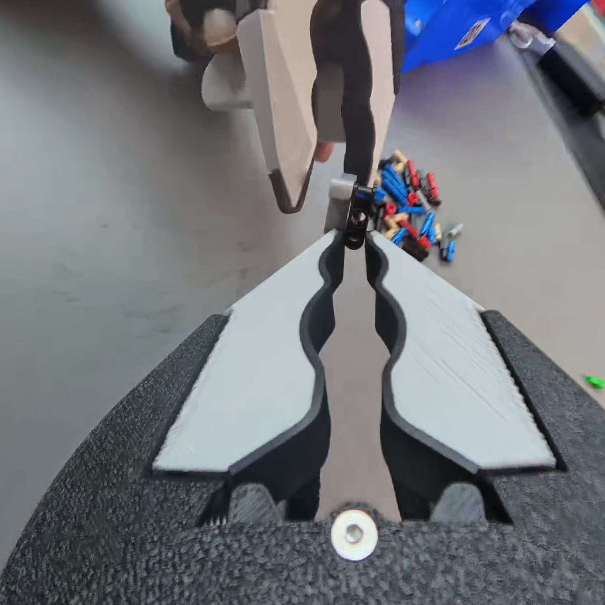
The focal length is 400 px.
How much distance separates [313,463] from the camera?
0.077 metres

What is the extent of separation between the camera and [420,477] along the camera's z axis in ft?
0.237

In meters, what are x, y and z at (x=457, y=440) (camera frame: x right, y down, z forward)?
(0.026, 0.023, 0.066)

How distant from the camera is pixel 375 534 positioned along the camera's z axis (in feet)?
0.176

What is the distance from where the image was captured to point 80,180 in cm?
19.7

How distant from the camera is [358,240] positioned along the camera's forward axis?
5.63 inches

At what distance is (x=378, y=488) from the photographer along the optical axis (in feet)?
0.606

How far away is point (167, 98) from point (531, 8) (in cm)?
63.2

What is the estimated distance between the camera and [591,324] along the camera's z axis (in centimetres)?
29.4

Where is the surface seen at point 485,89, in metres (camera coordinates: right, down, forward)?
(0.198, -0.229, 0.395)

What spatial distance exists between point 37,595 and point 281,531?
3.0 cm

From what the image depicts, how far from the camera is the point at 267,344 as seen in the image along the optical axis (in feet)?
0.293

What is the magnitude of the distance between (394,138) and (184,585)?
30.9 centimetres

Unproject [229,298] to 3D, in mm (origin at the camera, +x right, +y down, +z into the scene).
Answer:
(-32, -3, 198)

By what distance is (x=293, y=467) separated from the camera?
0.073m
